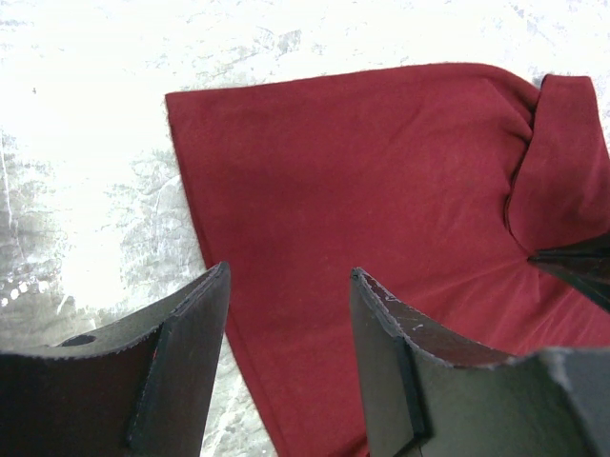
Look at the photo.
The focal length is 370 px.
Ignoring sideways offset, the maroon cloth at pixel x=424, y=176 is ahead of the fingertips along the approach axis by 0.156 m.
With respect to the gripper tips, the lateral displacement of the maroon cloth is 0.106 m to the right.
